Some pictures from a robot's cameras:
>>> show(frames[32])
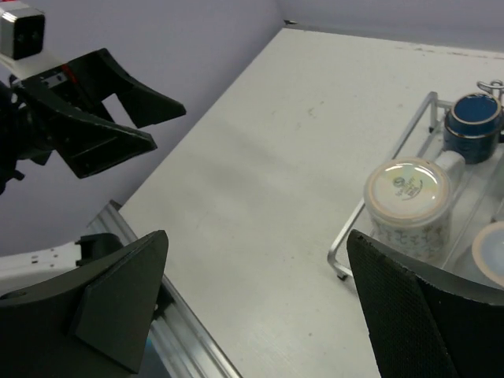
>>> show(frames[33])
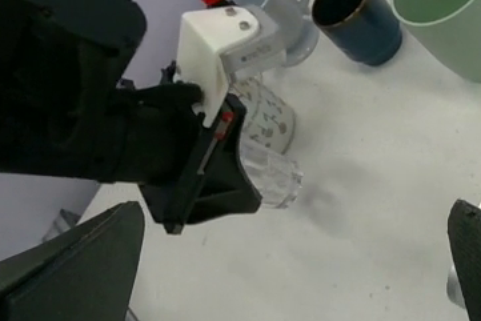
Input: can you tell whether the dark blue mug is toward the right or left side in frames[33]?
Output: right
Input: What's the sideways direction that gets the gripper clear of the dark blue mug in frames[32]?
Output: left
